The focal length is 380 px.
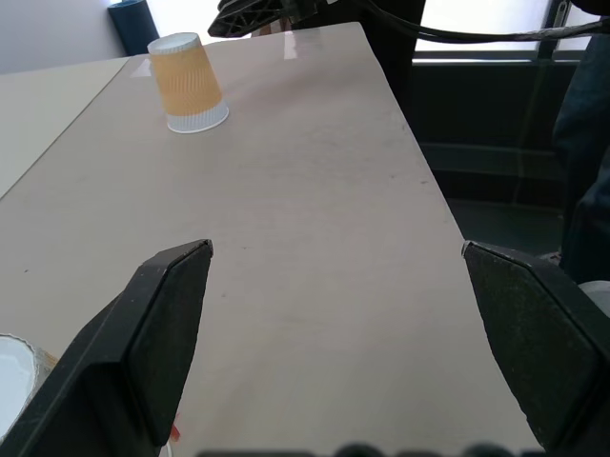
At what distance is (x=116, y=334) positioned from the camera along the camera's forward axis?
6.1cm

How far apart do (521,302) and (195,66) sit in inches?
14.84

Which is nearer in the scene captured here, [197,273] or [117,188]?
[197,273]

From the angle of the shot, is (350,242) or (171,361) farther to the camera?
(350,242)

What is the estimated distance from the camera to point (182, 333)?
0.078 m

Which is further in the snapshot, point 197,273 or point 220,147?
point 220,147

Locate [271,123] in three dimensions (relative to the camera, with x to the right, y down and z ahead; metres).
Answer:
(-0.033, -0.110, 0.385)

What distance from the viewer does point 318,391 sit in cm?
17.5

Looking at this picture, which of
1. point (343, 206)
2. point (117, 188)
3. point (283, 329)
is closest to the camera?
point (283, 329)

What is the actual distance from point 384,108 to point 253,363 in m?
0.288

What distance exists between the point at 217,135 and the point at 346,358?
0.275 m

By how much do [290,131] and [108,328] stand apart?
0.324 m

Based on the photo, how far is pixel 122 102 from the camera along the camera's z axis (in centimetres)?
48.7

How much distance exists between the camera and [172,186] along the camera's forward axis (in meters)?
0.323

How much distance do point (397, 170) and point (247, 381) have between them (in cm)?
19.5

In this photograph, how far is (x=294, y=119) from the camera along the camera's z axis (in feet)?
1.256

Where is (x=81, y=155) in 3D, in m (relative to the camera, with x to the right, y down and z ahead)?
(-0.233, -0.079, 0.390)

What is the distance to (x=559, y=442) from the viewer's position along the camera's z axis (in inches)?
2.53

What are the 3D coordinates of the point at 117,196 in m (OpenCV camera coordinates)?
(-0.160, -0.029, 0.323)

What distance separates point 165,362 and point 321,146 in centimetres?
29.0

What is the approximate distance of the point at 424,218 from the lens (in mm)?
253

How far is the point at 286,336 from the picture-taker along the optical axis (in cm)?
20.0

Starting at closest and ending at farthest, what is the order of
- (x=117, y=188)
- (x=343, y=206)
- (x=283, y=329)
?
(x=283, y=329)
(x=343, y=206)
(x=117, y=188)
